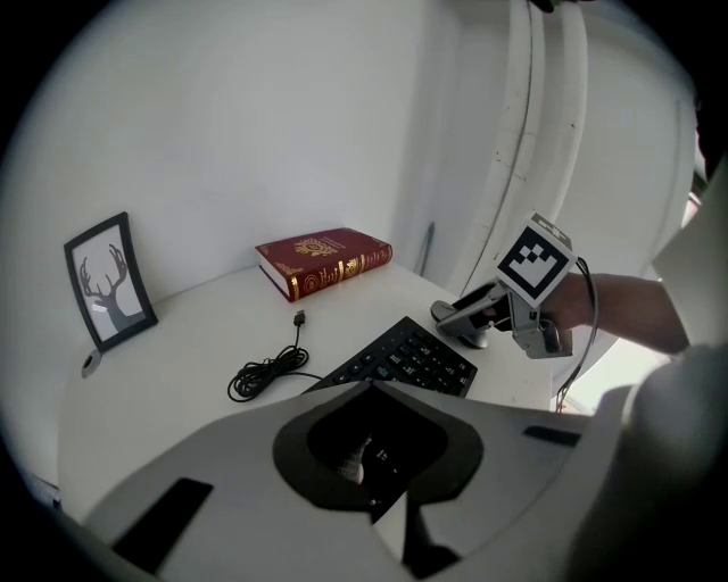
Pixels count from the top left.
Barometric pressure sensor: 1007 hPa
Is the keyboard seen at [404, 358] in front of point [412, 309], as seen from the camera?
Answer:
Yes.
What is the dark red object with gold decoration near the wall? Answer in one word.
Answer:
Book
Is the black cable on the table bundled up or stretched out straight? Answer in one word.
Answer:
Bundled
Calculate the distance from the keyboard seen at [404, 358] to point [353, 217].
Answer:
My estimate is 44.8 cm.
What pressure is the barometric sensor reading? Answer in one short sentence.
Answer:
The barometric sensor reads 1007 hPa.
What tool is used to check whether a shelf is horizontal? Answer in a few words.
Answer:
A spirit level
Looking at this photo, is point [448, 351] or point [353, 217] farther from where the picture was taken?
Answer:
Point [353, 217] is further.
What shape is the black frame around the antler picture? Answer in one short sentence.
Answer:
The frame is rectangular.
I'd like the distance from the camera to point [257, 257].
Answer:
That's 35.8 cm.
